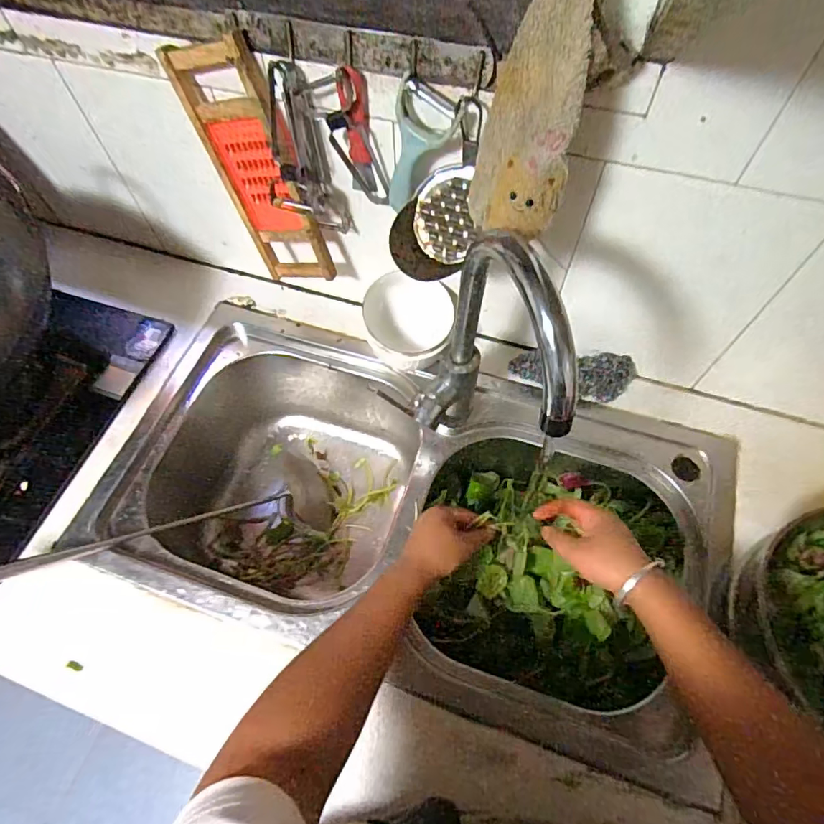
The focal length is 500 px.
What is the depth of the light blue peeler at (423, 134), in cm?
47.9
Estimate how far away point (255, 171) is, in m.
0.540
